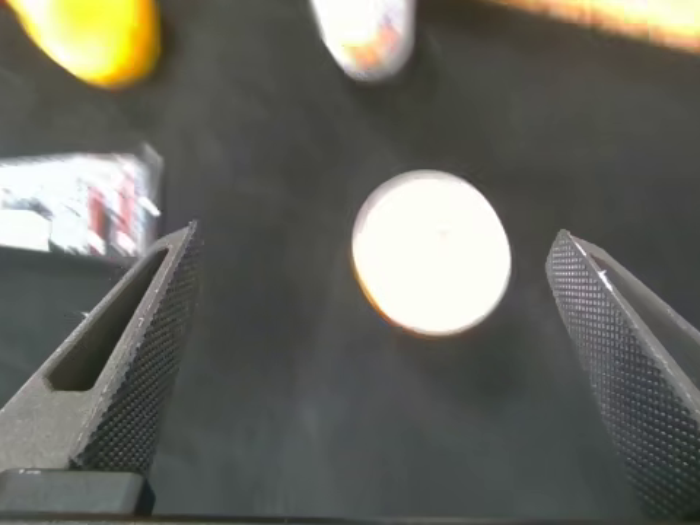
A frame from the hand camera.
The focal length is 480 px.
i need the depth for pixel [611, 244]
Around 256 millimeters.
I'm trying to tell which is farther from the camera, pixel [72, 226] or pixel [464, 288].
Pixel [72, 226].
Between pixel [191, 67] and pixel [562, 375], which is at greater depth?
Pixel [191, 67].
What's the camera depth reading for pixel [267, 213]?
Around 285 millimeters.
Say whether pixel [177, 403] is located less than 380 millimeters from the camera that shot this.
Yes.
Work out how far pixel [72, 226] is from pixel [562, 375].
Around 294 millimeters.
